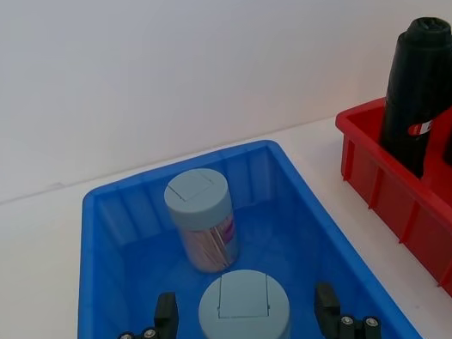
[INFO] the pale blue lid at (197, 196) width (real) (meters): 0.04
[INFO] the black roll at (428, 71) vs the blue box farther: blue box
